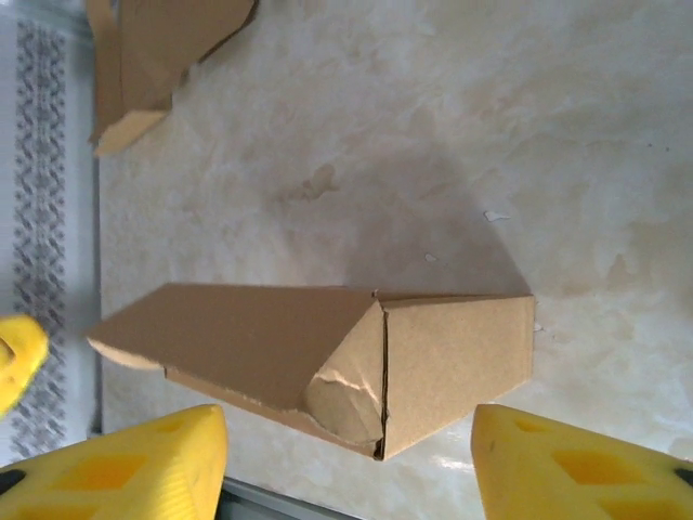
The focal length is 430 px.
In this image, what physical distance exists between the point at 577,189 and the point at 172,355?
22.5 centimetres

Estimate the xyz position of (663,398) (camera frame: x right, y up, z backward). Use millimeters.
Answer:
(158, -67, -210)

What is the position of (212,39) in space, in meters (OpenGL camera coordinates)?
(-0.152, 0.255, -0.478)

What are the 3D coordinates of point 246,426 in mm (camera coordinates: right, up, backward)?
(-102, -164, -431)

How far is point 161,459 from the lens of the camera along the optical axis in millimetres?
67

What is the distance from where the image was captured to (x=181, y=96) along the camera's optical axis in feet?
1.780

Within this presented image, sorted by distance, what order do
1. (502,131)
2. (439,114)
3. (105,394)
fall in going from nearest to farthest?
(502,131), (439,114), (105,394)

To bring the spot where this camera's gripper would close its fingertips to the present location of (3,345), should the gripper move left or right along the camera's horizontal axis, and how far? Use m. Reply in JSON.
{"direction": "left", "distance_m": 0.160}

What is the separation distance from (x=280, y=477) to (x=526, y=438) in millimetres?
373

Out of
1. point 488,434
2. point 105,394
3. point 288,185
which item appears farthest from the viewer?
point 105,394

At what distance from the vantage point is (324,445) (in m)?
0.361

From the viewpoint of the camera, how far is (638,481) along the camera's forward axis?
62 mm

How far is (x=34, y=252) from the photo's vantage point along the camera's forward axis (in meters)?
0.693

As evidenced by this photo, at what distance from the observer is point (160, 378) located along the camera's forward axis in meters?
0.553

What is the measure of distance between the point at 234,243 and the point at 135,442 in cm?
39.5

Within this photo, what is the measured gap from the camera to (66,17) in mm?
753

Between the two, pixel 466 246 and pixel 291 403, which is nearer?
pixel 291 403

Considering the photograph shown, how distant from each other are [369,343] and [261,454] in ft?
1.098

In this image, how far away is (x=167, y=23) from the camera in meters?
0.567

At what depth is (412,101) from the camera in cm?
31.4

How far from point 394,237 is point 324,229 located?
2.91 inches

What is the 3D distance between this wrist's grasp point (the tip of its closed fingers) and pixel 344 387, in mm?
32

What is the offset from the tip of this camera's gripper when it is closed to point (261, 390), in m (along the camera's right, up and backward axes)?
(-0.024, 0.000, -0.025)

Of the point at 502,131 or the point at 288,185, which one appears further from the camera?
the point at 288,185

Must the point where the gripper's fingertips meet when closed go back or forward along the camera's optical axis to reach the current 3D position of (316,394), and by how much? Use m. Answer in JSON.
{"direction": "forward", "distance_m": 0.022}

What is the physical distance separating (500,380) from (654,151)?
0.466 ft

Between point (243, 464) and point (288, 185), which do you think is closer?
point (288, 185)
